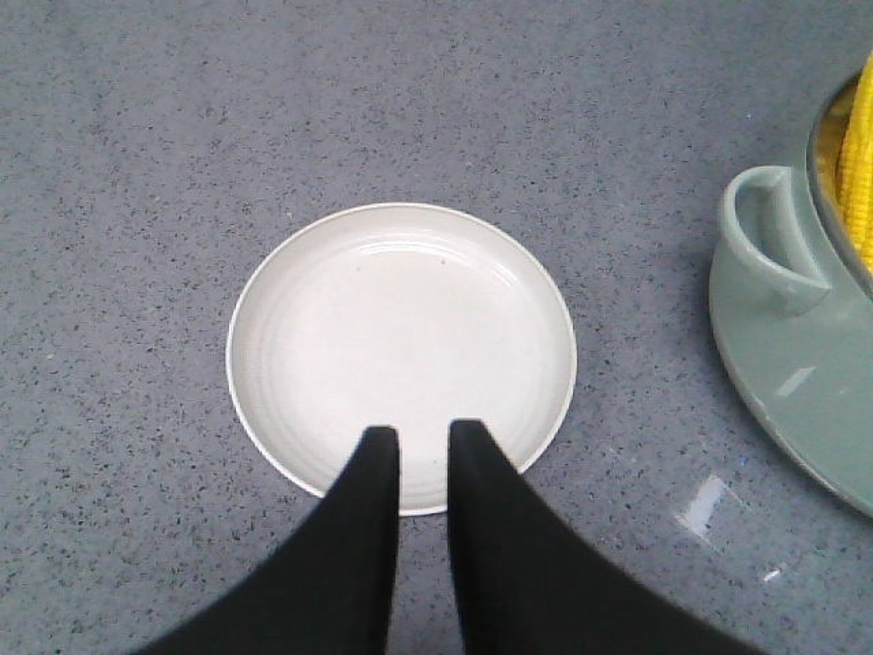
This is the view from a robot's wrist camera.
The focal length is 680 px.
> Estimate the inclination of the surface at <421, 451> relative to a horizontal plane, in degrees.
5
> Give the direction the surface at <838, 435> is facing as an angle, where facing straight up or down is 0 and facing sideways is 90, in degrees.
86
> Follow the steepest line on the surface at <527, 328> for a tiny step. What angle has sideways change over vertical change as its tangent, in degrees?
66
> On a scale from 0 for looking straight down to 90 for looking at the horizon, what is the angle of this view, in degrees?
30
